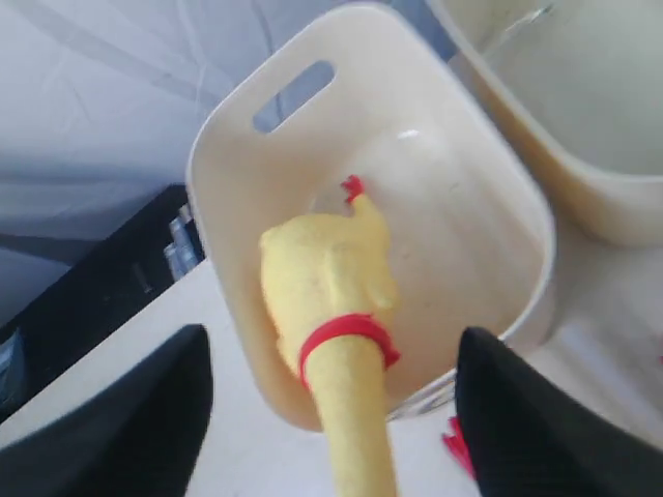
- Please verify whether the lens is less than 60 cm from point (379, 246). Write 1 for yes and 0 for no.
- 1
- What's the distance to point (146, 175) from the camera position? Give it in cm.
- It's roughly 66.8 cm from the lens.
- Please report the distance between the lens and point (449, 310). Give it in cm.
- It's about 38.8 cm away.
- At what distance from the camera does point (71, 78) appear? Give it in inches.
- Looks like 19.2 in.
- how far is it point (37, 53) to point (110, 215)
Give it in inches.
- Around 16.7 in, point to point.
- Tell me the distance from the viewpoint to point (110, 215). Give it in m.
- It's about 0.842 m away.
